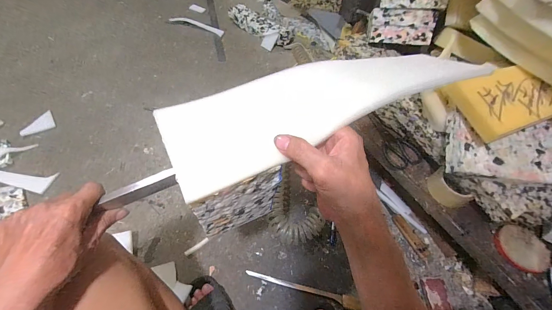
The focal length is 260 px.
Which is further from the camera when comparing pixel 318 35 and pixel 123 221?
pixel 318 35

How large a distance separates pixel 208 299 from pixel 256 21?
1.263 metres

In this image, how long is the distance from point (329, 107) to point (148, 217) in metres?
0.680

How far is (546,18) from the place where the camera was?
0.459m

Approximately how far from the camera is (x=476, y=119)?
0.534m

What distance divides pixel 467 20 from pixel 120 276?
88.4 centimetres

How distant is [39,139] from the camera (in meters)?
0.907

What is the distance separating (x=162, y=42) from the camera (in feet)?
4.140

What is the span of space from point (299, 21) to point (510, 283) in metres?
1.367

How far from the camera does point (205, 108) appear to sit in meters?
0.281

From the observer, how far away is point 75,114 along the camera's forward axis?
0.967 m

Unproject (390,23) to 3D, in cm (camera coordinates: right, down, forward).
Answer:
(32.2, -37.1, 72.6)

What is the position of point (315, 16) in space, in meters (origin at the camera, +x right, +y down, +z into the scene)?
(0.203, -0.712, 1.331)

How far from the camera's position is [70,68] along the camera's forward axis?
3.655 feet

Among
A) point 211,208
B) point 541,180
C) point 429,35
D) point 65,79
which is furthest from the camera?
point 65,79

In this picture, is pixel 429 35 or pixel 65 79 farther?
pixel 65 79

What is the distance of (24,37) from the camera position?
123.2 centimetres

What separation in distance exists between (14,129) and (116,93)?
1.138ft

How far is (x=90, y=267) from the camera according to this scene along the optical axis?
30.4 cm

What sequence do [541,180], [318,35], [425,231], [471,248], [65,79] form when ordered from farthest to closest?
[318,35] > [65,79] > [425,231] > [471,248] > [541,180]

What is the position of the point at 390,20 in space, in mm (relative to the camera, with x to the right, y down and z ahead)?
(321, -377, 723)

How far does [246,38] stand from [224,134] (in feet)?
3.868

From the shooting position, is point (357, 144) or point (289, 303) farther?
point (289, 303)
